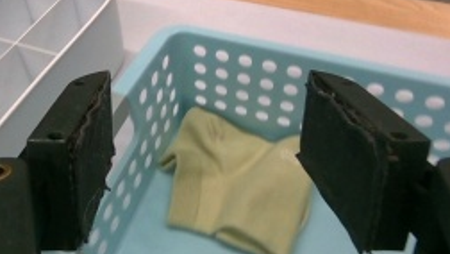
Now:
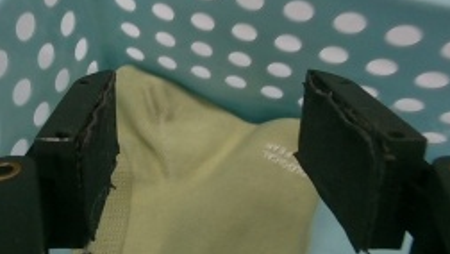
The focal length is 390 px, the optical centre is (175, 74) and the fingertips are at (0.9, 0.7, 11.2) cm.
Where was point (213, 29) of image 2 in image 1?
[249, 83]
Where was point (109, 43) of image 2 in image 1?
[186, 93]
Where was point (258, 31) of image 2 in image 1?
[274, 83]
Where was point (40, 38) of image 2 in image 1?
[158, 86]
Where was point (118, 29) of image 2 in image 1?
[193, 84]
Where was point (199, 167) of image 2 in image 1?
[240, 166]
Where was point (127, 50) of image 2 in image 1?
[196, 98]
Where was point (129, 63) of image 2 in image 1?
[196, 105]
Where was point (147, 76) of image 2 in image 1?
[208, 113]
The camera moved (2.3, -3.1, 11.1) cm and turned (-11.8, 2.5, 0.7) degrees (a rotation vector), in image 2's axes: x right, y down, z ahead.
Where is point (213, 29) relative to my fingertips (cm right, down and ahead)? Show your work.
In image 1: (249, 83)
Lens distortion: small
With the camera's turn undone = (249, 83) rotated by (11.8, -2.5, -0.7) degrees = (232, 1)
Parallax in y = 1 - 29 = -28 px
Pixels from centre = 1 - 74 = -73 px
Depth = (focal length · move down - pixels from centre · move ahead) / parallax = (390 · (-3.1) - (-73) · 11.1) / (-28) = (-1209 - (-810.3)) / (-28) = -398.7 / (-28) = 14.2 cm
Right of the camera = (x - centre x) · depth / focal length = (213 - 175) · 14.2 / 390 = 1.4 cm
Down from the camera = (y - centre y) · depth / focal length = (29 - 74) · 14.2 / 390 = -1.6 cm
Offset = (right, down, depth) - fingertips = (1.4, -1.6, 14.2) - (0.9, 0.7, 11.2) = (0.5, -2.3, 3.0) cm
Would the fingertips close on that exact spot? no
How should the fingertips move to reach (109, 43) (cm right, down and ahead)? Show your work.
In image 1: (186, 93)
Lens distortion: small
With the camera's turn undone = (186, 93) rotated by (11.8, -2.5, -0.7) degrees = (169, 12)
Parallax in x = 169 - 109 = 60 px
Pixels from centre = 169 - 175 = -6 px
Depth = (focal length · move right - pixels from centre · move ahead) / parallax = (390 · 2.3 - (-6) · 11.1) / 60 = (897 - (-66.6)) / 60 = 963.6 / 60 = 16.1 cm
Right of the camera = (x - centre x) · depth / focal length = (109 - 175) · 16.1 / 390 = -2.7 cm
Down from the camera = (y - centre y) · depth / focal length = (43 - 74) · 16.1 / 390 = -1.3 cm
Offset = (right, down, depth) - fingertips = (-2.7, -1.3, 16.1) - (0.9, 0.7, 11.2) = (-3.6, -2.0, 4.9) cm
Would the fingertips close on that exact spot? no
